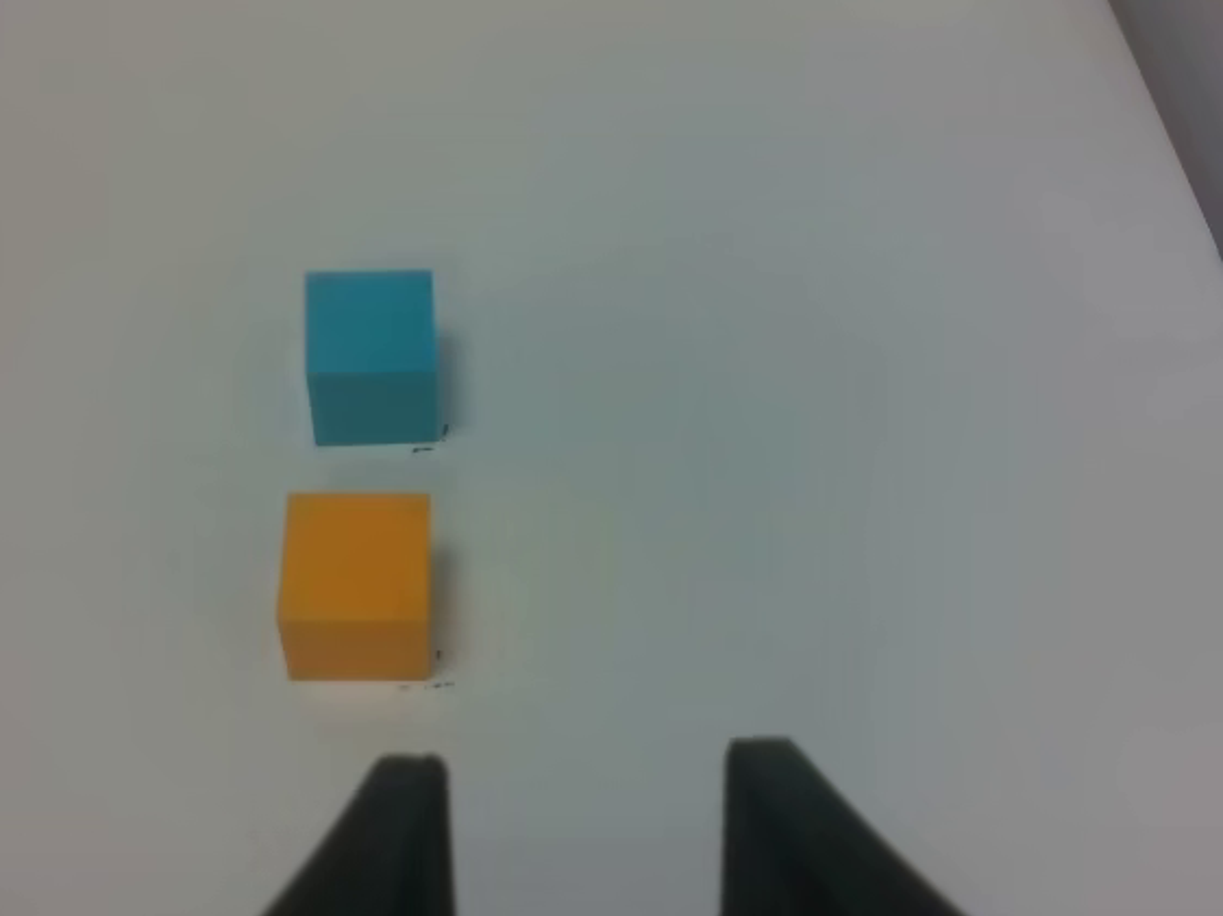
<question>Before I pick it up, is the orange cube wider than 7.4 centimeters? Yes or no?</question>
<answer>No</answer>
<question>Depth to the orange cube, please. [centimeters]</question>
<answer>36.1</answer>
